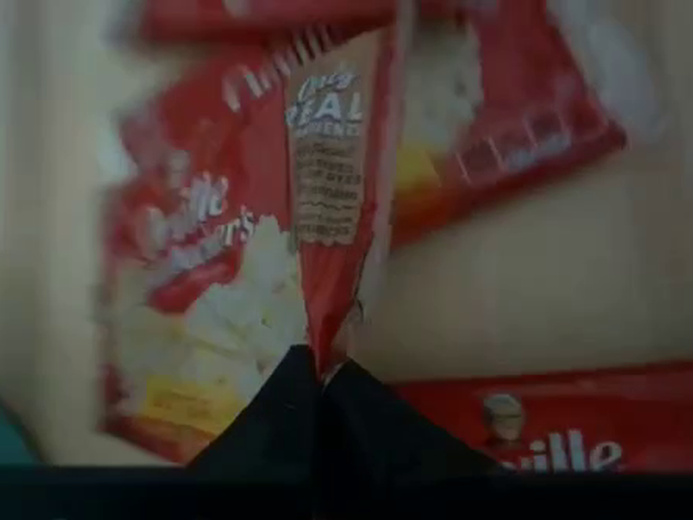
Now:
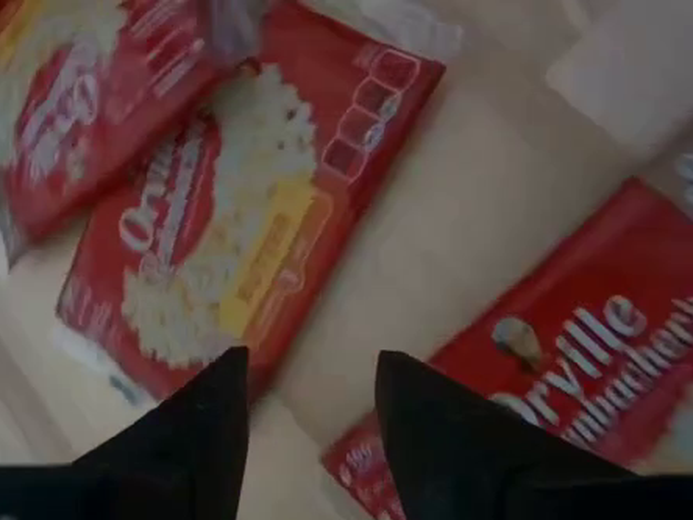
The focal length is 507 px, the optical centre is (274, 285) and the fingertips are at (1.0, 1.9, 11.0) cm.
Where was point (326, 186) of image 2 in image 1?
[445, 174]
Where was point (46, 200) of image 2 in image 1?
[190, 6]
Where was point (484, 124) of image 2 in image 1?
[620, 214]
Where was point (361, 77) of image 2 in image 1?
[546, 100]
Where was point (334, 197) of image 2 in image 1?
[443, 187]
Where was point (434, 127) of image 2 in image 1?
[577, 186]
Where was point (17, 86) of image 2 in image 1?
out of view
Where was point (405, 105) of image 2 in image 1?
[567, 153]
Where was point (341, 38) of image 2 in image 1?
[553, 49]
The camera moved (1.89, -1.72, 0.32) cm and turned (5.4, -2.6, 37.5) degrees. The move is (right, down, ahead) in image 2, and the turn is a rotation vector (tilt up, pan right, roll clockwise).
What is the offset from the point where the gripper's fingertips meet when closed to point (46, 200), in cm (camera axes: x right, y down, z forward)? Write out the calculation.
Same point in image 1: (190, 6)
Lens distortion: small
With the camera's turn undone = (190, 6) rotated by (-5.4, 2.6, -37.5) degrees = (85, 160)
Shift in y = 160 − 200 = -40 px
Pixels from centre = 160 − 285 = -125 px
Depth = (focal length × move down − pixels from centre × move ahead) / shift = (507 × (-1.72) − (-125) × 0.32) / (-40) = (-872.04 − (-40)) / (-40) = -832.04 / (-40) = 20.8 cm
Right of the camera = (x − centre x) × depth / focal length = (46 − 274) × 20.8 / 507 = -9.4 cm
Down from the camera = (y − centre y) × depth / focal length = (200 − 285) × 20.8 / 507 = -3.5 cm
Offset = (right, down, depth) − fingertips = (-9.4, -3.5, 20.8) − (1.0, 1.9, 11.0) = (-10.4, -5.4, 9.8) cm
Between the fingers? no
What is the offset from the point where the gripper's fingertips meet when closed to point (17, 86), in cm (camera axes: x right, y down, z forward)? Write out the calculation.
Same point in image 1: out of view, so can't triangulate
Depth ≈ 21.6 cm
Right of the camera ≈ -11.1 cm
Down from the camera ≈ -8.6 cm
Offset = (right, down, depth) − fingertips = (-11.1, -8.6, 21.6) − (1.0, 1.9, 11.0) = (-12.1, -10.5, 10.6) cm
Between the fingers? no
